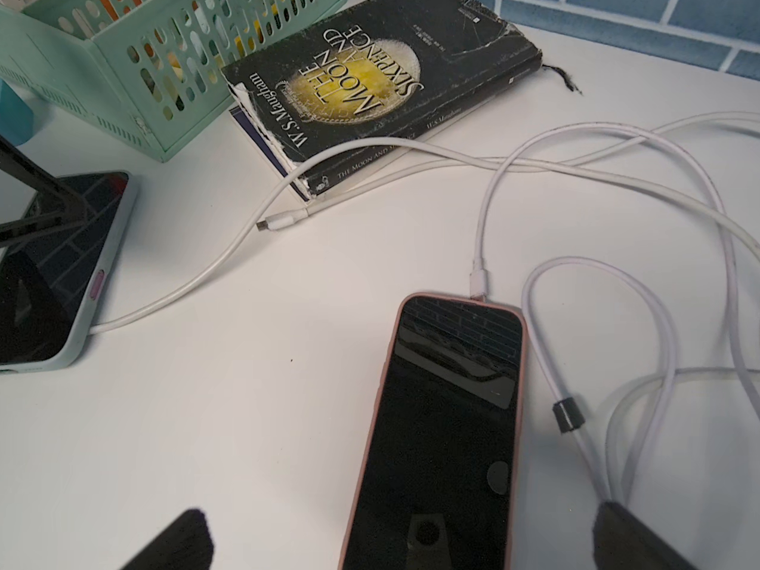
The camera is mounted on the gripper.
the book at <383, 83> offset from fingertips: 0.3 in left / 3.3 in up / 11.4 in forward
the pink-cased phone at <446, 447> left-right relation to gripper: right
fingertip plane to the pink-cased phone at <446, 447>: 3.4 in
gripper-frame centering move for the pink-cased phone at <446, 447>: 1.1 in right / 2.7 in down
